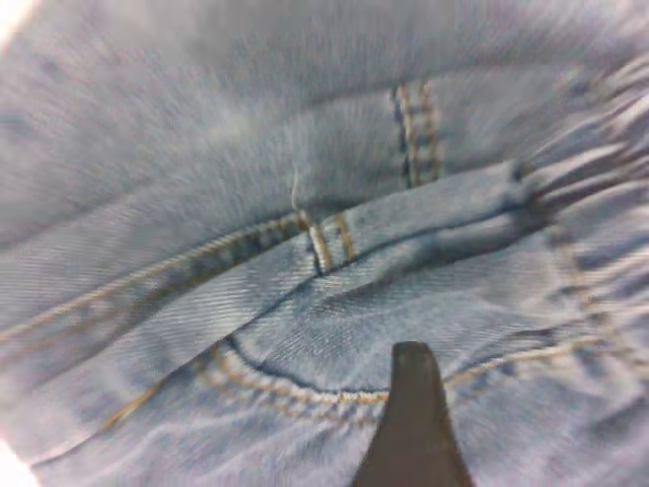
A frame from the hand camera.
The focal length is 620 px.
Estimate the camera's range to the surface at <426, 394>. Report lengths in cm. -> About 10.3 cm.
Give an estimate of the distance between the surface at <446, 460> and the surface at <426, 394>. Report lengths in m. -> About 0.018 m.
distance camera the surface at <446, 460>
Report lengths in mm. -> About 85 mm.
